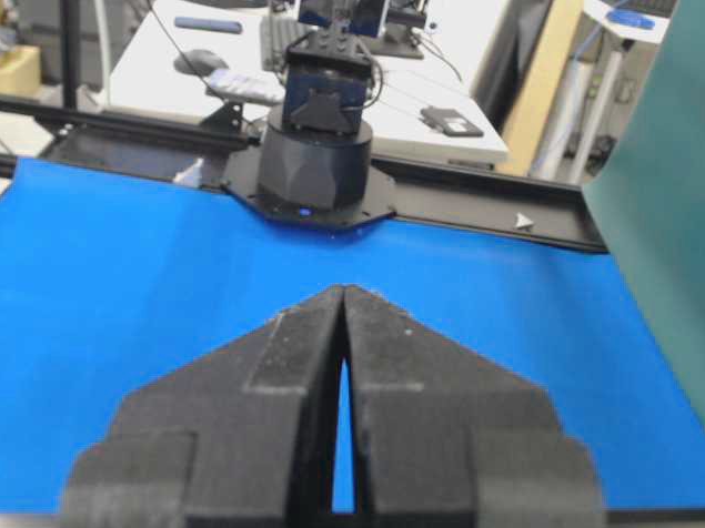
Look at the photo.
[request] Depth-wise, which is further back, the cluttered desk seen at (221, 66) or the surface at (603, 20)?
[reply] surface at (603, 20)
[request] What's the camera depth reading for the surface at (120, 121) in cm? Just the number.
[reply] 88.0
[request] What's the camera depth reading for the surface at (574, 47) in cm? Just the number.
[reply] 239.7
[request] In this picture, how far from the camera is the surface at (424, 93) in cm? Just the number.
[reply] 134.1
